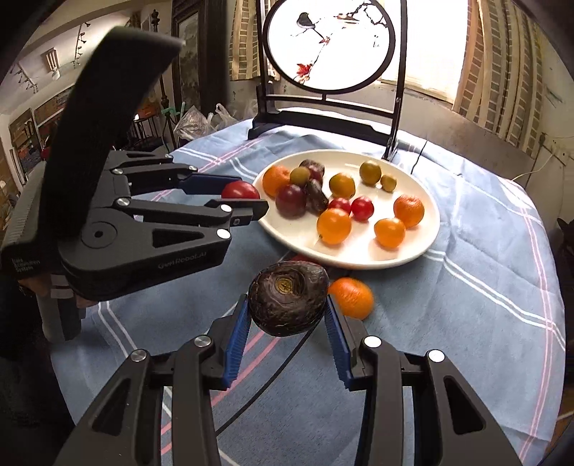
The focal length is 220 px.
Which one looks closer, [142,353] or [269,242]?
[142,353]

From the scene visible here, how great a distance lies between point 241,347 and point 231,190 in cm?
11.6

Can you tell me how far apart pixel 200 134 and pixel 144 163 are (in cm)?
119.7

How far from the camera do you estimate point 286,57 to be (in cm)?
37.6

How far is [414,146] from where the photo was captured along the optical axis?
472 mm

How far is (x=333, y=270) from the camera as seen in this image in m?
0.229

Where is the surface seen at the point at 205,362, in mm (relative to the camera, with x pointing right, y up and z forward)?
(-31, -44, 69)

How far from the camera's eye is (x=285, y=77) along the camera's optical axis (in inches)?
16.42

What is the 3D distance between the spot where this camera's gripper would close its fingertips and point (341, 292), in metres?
0.064

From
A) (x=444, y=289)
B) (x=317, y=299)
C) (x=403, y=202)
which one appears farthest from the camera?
(x=403, y=202)

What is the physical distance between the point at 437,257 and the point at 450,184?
0.819ft

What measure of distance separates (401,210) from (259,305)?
22.4 cm

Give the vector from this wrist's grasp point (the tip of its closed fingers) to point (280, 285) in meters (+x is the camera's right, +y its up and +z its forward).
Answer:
(-0.006, 0.015, -0.013)

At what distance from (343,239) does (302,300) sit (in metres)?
0.136

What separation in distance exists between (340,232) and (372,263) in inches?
2.05

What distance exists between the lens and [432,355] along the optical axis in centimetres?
6.5

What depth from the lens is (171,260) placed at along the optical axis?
83 millimetres

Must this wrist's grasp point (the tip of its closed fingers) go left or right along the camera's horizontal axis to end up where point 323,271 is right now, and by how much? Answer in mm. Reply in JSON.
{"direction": "right", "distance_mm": 18}

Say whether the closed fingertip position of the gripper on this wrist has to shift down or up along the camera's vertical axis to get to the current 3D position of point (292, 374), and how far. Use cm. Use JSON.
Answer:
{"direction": "down", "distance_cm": 6.9}

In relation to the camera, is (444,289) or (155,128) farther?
(155,128)

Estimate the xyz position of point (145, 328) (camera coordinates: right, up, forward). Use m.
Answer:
(-0.145, -0.086, 0.178)

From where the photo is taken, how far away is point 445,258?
0.230 m

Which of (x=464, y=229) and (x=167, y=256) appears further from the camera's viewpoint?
(x=464, y=229)

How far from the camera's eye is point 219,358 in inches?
2.86

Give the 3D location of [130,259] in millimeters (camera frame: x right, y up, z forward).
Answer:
(-60, -6, 68)

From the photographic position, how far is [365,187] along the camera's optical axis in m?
0.329

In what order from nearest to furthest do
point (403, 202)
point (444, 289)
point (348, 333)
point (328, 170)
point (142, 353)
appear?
point (142, 353) → point (348, 333) → point (444, 289) → point (403, 202) → point (328, 170)
